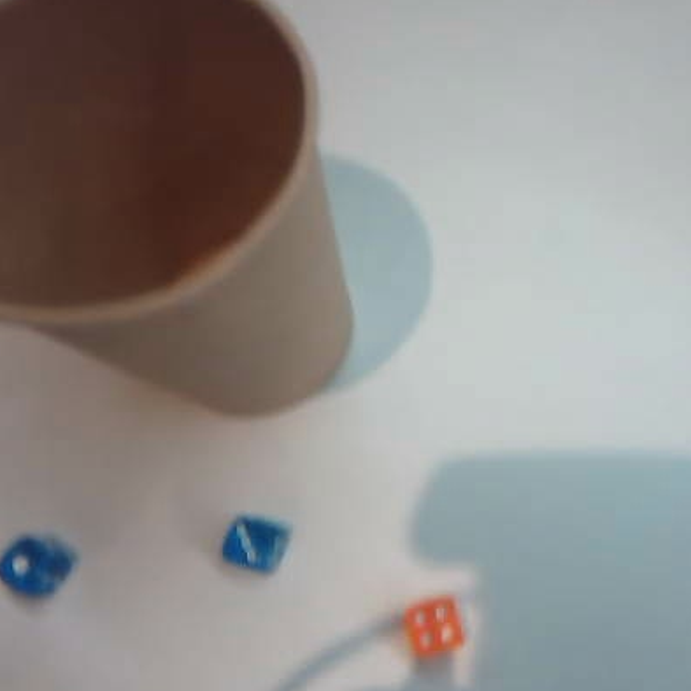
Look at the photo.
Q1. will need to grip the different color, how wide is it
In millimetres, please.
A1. 13 millimeters

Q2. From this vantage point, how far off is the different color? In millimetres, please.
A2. 187 millimeters

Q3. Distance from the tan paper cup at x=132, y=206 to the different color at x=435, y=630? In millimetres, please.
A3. 126 millimeters

